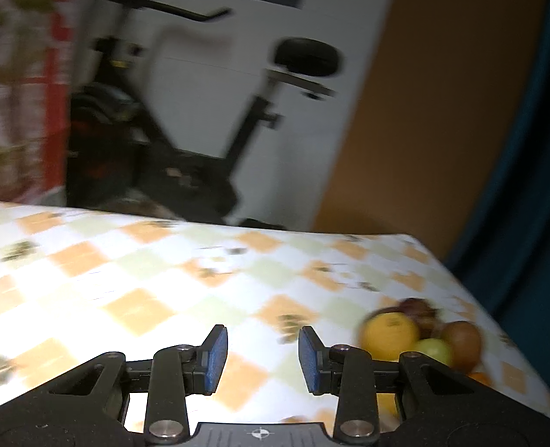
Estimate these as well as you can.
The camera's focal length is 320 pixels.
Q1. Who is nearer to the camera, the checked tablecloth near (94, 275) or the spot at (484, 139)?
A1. the checked tablecloth near (94, 275)

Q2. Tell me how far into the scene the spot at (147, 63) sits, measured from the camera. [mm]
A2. 1110 millimetres

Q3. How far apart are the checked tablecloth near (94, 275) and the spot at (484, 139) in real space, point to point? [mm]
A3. 649 millimetres

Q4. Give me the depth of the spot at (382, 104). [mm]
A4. 522 millimetres

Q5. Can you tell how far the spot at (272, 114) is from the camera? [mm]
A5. 882 millimetres

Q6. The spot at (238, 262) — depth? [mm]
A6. 378 millimetres

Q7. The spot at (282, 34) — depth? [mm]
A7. 1043 millimetres

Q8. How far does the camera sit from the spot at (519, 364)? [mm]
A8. 323 millimetres

